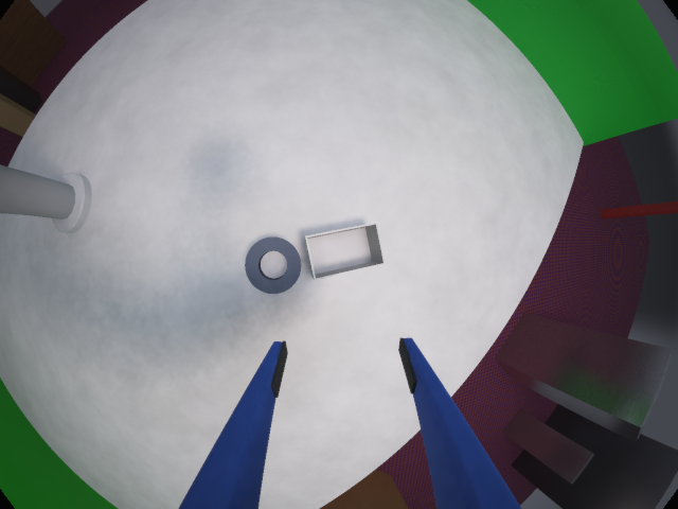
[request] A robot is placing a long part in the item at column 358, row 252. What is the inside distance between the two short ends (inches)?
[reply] 3
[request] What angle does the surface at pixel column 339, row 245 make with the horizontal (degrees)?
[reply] 0
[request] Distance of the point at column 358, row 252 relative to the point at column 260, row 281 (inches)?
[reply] 5
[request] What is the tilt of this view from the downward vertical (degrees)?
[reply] 10
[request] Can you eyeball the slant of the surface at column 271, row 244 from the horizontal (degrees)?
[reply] 0
